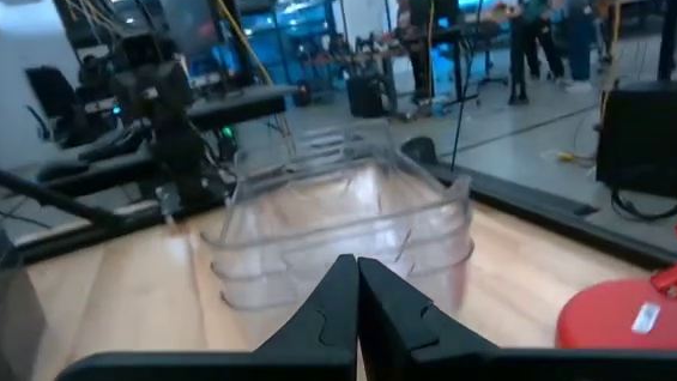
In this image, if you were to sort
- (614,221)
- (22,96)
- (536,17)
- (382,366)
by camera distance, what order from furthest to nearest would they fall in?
(536,17) → (22,96) → (614,221) → (382,366)

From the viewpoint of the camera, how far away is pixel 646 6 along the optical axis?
114.22 inches

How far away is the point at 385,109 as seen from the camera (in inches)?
204.07

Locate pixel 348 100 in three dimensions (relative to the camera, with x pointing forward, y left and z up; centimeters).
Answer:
(546.0, -12.7, 125.2)

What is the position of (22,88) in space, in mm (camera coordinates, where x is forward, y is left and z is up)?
(3802, 3200, 1038)

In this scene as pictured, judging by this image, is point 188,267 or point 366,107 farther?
point 366,107

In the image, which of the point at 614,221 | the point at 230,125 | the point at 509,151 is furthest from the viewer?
the point at 509,151

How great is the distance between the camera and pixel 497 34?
4.740 m

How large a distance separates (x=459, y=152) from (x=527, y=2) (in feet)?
7.115

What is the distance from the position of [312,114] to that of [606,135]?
3698 mm

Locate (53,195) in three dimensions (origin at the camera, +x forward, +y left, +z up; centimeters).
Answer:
(62.2, 47.4, -0.9)

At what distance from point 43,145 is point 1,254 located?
461.5cm

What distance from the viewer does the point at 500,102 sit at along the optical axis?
4.792 meters

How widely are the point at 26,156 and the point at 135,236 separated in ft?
14.780

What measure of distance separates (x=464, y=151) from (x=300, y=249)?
3392 mm

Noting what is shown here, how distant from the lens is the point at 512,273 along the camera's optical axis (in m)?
0.392

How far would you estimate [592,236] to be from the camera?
0.411 meters

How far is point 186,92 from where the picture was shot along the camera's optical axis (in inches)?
19.82

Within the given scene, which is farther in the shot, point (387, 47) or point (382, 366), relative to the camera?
point (387, 47)

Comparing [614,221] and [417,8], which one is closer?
[614,221]

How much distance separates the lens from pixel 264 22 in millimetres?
4979

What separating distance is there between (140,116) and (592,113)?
425.0 cm

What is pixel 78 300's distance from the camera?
48.1 centimetres
